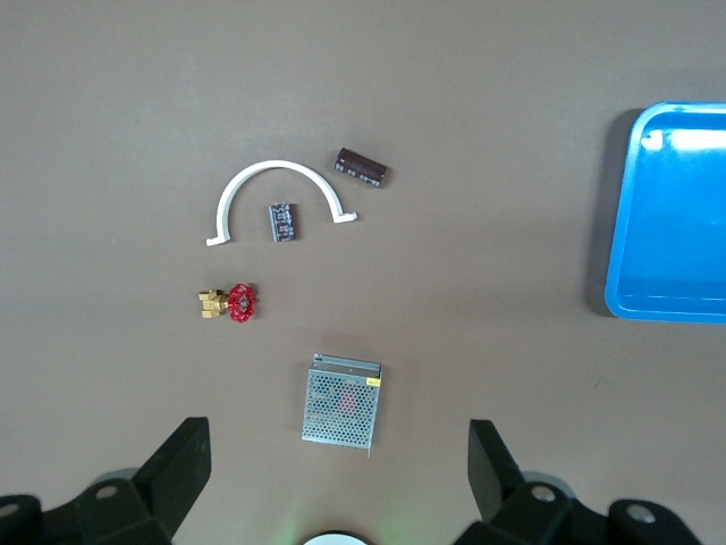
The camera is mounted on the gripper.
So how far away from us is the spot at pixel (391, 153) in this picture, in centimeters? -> 56.2 centimeters
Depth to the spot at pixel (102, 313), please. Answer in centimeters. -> 63.4 centimeters
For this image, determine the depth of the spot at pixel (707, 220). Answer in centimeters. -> 55.3 centimeters
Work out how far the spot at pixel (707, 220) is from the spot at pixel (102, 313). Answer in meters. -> 0.829 meters
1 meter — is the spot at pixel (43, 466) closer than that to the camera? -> yes
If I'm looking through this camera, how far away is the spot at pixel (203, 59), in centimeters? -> 54.9 centimeters
